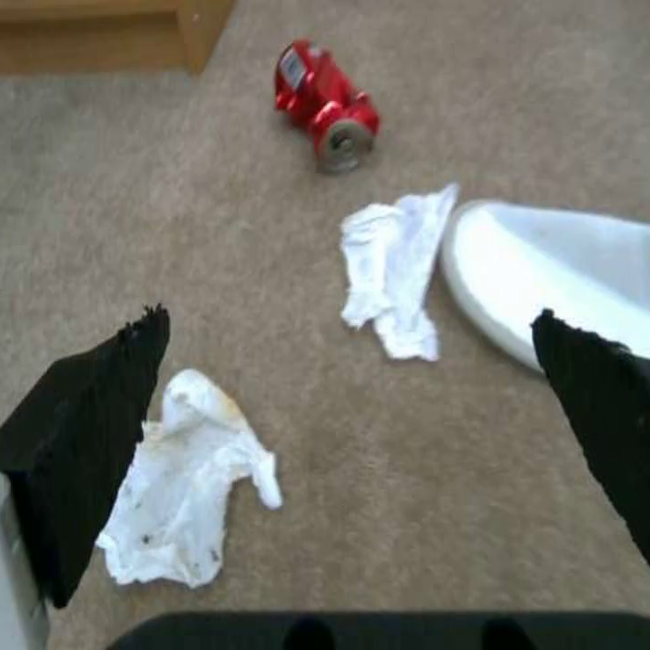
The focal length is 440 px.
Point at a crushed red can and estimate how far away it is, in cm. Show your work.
Pixel: (323, 102)
Edges: (294, 125), (353, 84)
Span in the image = √((353 - 294)² + (125 - 84)²) = 72 px
Real span ≈ 6.9 cm
Depth = focal length · real span / span in the image = 440 · 6.9 / 72 = 42.2 cm
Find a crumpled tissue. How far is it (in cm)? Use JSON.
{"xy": [182, 482], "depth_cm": 27.1}
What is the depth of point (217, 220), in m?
0.40
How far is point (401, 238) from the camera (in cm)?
34.8
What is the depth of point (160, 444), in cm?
28.4
